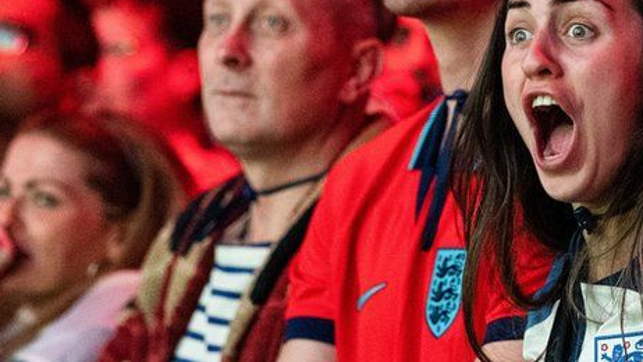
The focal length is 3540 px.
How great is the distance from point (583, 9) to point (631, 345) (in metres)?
0.51

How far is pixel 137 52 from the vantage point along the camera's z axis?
11.1 meters

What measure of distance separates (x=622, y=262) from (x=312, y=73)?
235 cm

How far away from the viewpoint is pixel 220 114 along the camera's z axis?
7.13 metres

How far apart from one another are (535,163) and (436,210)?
828mm

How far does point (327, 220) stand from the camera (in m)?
6.43

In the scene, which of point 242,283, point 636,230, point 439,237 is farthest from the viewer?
point 242,283

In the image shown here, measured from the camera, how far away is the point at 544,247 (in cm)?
533

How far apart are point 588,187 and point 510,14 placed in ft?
1.05

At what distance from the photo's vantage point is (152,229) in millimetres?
8522

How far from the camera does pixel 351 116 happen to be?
7355mm

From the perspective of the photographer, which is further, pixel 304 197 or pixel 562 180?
pixel 304 197

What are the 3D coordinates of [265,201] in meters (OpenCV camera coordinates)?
(-0.12, 0.04, 7.25)

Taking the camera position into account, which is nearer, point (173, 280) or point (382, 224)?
point (382, 224)

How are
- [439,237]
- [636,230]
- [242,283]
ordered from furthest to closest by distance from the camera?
1. [242,283]
2. [439,237]
3. [636,230]

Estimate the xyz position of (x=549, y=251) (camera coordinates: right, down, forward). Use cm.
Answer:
(34, 11, 532)

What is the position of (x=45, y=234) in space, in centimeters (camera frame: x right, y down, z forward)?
(-65, 13, 838)

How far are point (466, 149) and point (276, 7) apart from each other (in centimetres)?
176

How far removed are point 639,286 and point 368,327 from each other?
1.35 m

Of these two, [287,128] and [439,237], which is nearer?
[439,237]

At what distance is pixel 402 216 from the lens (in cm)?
608

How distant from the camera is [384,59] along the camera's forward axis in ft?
24.7

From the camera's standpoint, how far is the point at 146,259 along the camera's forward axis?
7729 mm
